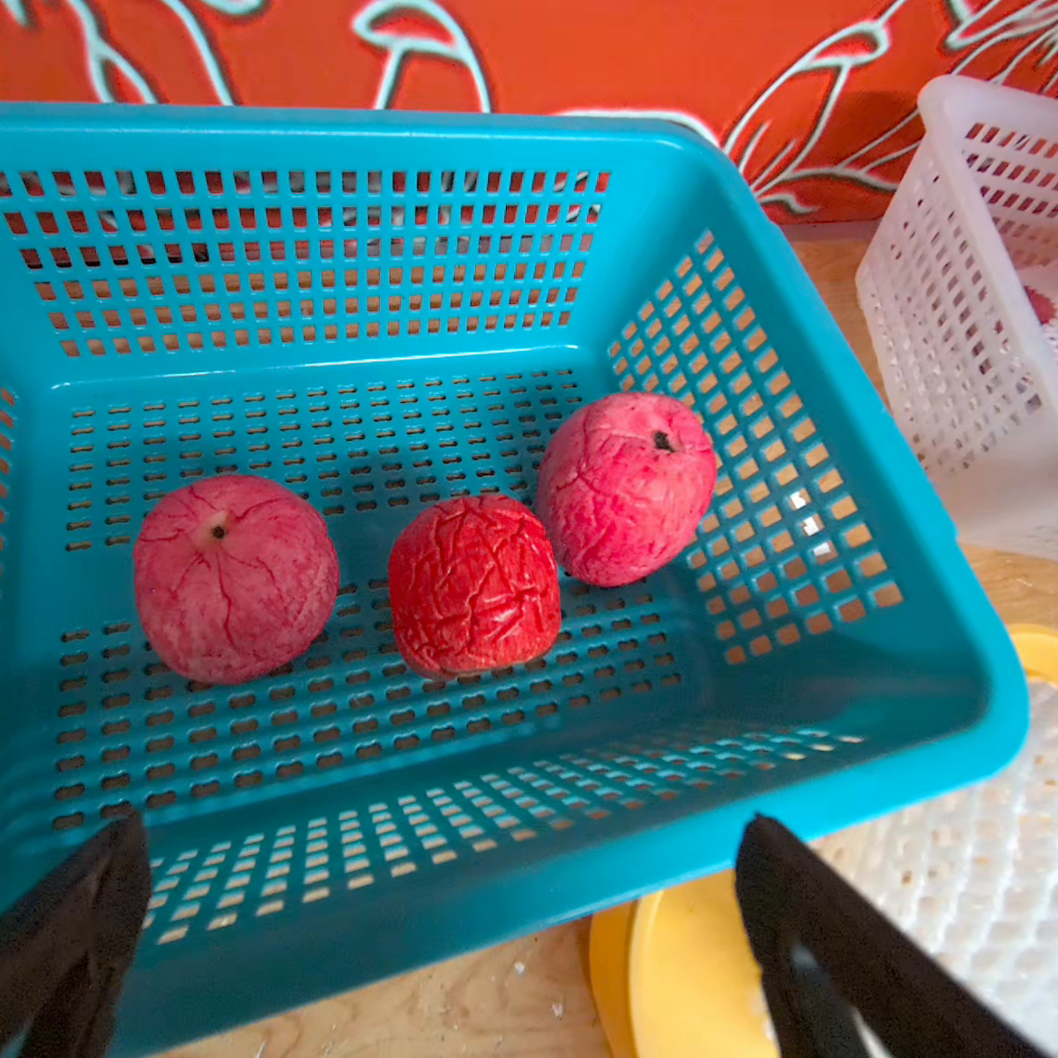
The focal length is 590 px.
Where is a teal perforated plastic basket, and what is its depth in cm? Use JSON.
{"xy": [230, 132], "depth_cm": 22.2}
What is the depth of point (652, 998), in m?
0.213
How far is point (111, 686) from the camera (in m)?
0.229
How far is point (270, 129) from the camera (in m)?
0.225
